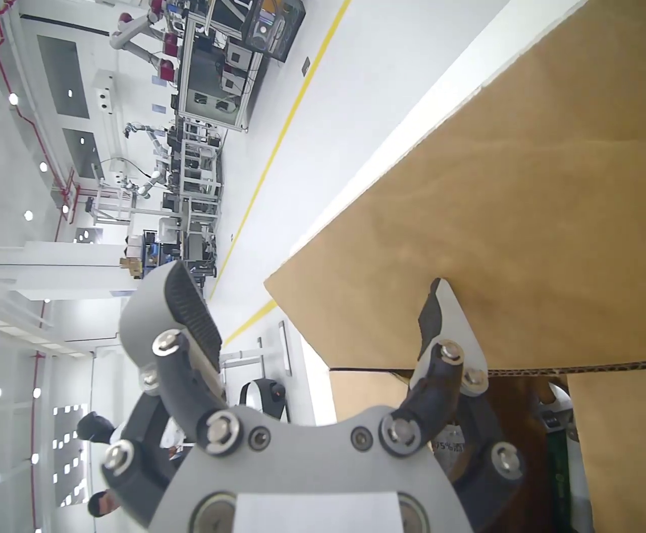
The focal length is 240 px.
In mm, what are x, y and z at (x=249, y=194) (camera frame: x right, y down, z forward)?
(-864, -990, 3205)

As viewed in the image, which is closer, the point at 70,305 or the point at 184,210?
the point at 184,210

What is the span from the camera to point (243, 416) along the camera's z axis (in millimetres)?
63

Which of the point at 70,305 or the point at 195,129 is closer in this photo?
the point at 195,129

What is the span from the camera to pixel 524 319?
10.0 cm

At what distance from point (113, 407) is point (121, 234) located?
13.851 ft

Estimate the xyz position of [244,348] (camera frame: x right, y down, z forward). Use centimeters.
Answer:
(-94.4, 108.0, 326.7)

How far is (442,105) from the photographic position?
313mm

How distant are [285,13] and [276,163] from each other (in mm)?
1245

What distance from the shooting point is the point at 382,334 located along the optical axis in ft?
0.555

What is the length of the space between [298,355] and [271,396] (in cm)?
49.4

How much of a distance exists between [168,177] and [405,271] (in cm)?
551.3

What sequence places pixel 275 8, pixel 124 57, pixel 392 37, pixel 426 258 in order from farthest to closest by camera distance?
pixel 124 57 > pixel 275 8 > pixel 392 37 > pixel 426 258

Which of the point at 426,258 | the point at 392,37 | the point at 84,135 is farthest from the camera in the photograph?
the point at 84,135

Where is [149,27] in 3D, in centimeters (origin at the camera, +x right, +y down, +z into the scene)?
(-177.6, -261.1, 234.4)

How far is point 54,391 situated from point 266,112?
828.1cm

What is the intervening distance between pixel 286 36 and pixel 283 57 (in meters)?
0.168

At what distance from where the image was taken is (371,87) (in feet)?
4.267

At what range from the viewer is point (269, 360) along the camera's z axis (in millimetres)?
2520

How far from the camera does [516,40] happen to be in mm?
233

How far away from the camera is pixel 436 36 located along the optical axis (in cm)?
96.1

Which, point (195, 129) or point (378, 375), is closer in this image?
point (378, 375)

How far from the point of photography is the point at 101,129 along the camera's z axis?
4928mm
